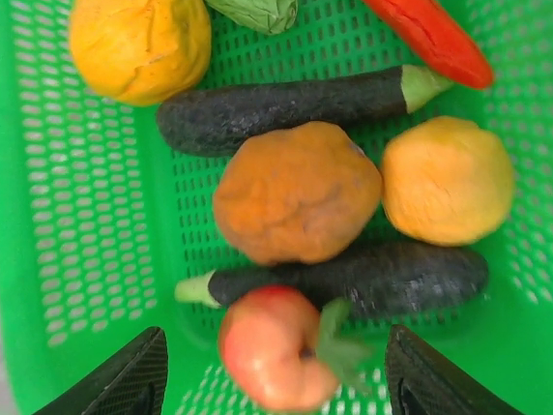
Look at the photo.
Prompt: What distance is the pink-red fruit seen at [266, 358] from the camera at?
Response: 15.5 centimeters.

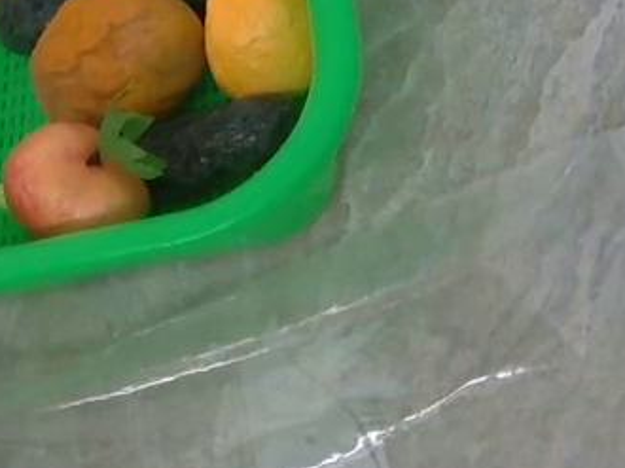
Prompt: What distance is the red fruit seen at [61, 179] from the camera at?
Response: 29.3 centimeters.

